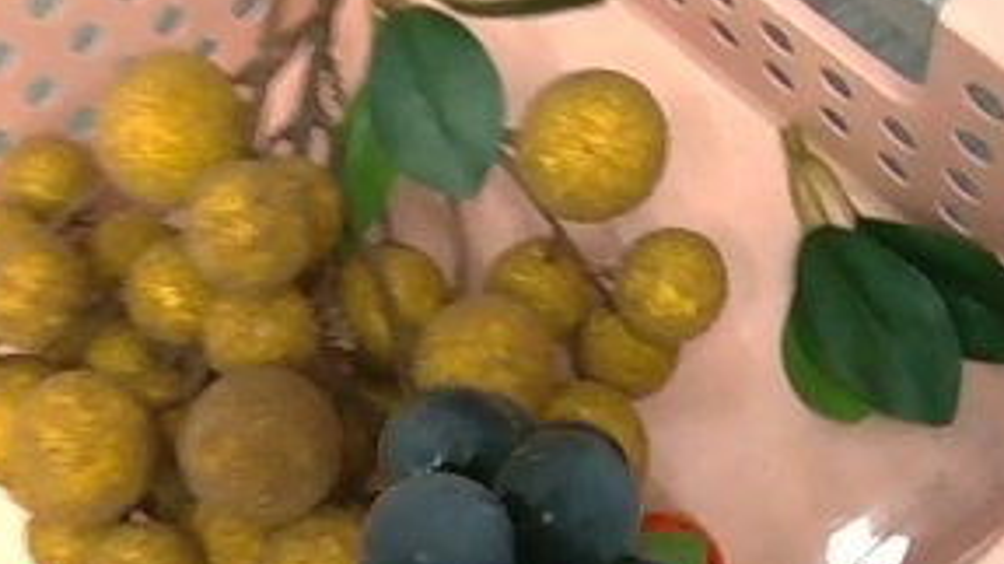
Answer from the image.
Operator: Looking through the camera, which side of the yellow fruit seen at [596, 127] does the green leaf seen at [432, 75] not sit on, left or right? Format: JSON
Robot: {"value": "right"}
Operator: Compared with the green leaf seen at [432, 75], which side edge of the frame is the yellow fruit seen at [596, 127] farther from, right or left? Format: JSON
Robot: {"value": "left"}
